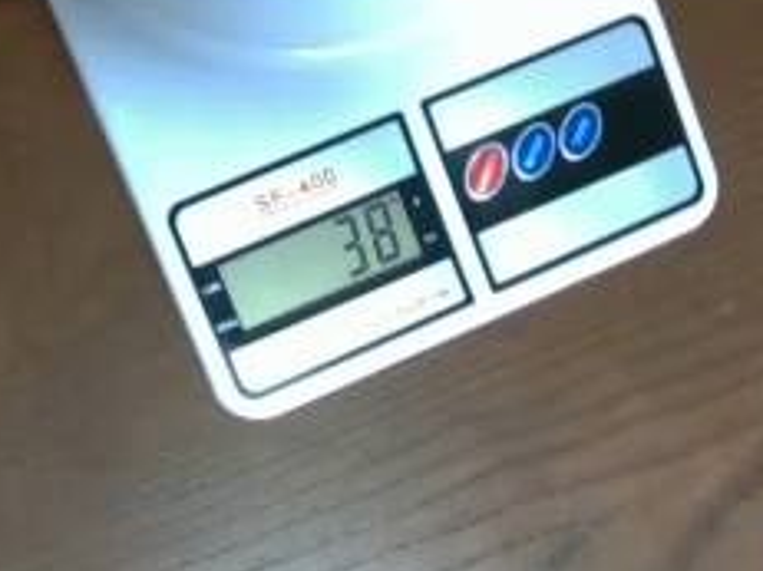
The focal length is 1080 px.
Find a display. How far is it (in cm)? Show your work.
Position in the image: (355, 242)
Edges: (233, 297), (406, 223)
Apparent span = √((406 - 233)² + (297 - 223)²) = 188 px
Physical span ≈ 5.0 cm
Distance = focal length · physical span / apparent span = 1080 · 5.0 / 188 = 28.7 cm
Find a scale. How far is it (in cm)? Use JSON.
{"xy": [401, 113], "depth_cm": 28.5}
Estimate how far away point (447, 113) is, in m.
0.29
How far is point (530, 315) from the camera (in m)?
0.31
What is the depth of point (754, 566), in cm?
30.9
